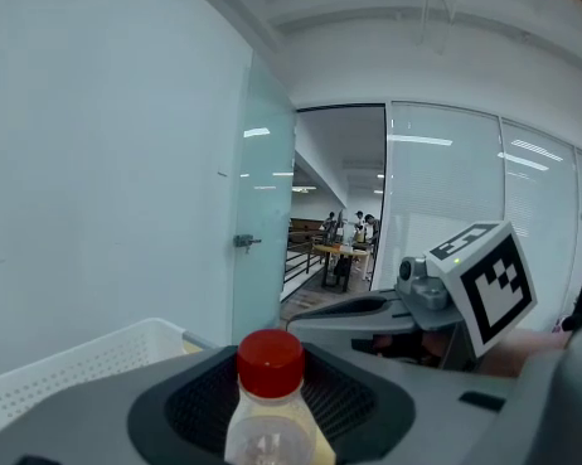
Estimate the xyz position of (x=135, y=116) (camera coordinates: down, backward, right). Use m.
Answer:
(-0.485, -0.559, -0.599)

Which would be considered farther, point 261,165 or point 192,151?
point 261,165

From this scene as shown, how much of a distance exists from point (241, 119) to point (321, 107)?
1.067 meters

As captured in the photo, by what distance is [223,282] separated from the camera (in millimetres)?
1194

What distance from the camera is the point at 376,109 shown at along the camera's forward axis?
67.25 inches

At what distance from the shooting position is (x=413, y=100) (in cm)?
146.9

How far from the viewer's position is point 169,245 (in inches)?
31.19

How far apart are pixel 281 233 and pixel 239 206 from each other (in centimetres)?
70.2

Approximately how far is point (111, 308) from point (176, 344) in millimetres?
556

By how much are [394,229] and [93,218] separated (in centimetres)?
195.0

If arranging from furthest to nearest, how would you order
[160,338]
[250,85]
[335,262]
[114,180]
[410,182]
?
1. [335,262]
2. [410,182]
3. [250,85]
4. [114,180]
5. [160,338]

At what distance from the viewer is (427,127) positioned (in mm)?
1466

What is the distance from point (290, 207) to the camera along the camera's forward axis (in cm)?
197.5

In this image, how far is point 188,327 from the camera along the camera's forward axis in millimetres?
908

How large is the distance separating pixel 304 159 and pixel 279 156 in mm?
1228

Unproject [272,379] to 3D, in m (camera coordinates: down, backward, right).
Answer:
(0.066, -0.071, -0.007)

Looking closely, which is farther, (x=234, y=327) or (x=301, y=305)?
(x=301, y=305)

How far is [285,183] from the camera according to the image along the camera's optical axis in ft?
5.864

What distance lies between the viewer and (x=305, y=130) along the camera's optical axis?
2552 millimetres

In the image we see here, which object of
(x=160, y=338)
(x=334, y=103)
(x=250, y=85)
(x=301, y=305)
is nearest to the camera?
(x=160, y=338)

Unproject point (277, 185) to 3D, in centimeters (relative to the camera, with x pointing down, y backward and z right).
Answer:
(-41.2, -165.9, -11.2)

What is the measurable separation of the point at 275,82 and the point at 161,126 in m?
1.191

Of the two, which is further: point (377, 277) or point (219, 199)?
point (377, 277)
